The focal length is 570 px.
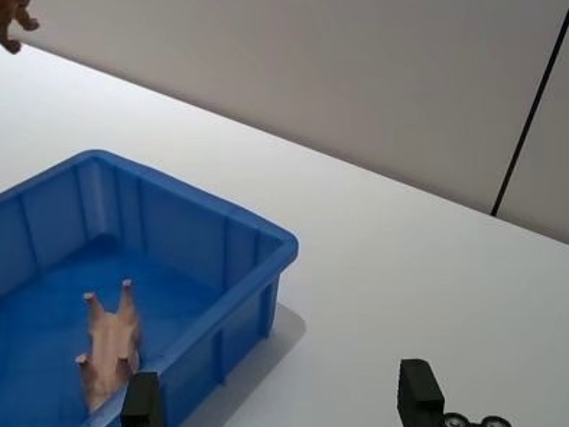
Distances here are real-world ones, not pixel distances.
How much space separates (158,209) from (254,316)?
0.105 m

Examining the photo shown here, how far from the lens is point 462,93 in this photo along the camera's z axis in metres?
0.491

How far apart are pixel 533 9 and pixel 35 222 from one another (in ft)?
1.278

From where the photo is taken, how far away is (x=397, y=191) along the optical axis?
1.741 ft

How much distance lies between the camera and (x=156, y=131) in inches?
22.95

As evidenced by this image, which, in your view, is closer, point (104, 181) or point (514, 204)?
point (104, 181)

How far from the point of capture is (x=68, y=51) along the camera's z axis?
2.372 feet

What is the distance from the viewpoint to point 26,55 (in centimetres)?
70.1

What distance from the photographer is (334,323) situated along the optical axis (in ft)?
1.287

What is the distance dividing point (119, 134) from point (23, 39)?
291 mm

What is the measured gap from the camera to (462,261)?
0.460 meters

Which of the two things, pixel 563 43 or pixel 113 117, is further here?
pixel 113 117

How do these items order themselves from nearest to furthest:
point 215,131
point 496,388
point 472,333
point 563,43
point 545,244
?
point 496,388
point 472,333
point 563,43
point 545,244
point 215,131

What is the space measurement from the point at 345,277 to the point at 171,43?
1.178 ft

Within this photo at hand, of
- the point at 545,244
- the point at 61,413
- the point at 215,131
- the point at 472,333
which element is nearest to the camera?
the point at 61,413

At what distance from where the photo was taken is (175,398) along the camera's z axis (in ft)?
0.956

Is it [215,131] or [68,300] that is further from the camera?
[215,131]

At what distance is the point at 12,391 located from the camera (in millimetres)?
314

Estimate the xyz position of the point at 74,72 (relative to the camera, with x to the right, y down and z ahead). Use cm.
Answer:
(-25.0, -16.7, 67.4)

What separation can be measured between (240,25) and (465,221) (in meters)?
0.292

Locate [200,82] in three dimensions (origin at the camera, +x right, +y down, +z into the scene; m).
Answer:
(-0.095, -0.146, 0.639)

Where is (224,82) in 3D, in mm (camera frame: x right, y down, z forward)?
(-65, -141, 621)

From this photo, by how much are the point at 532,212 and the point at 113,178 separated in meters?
0.356
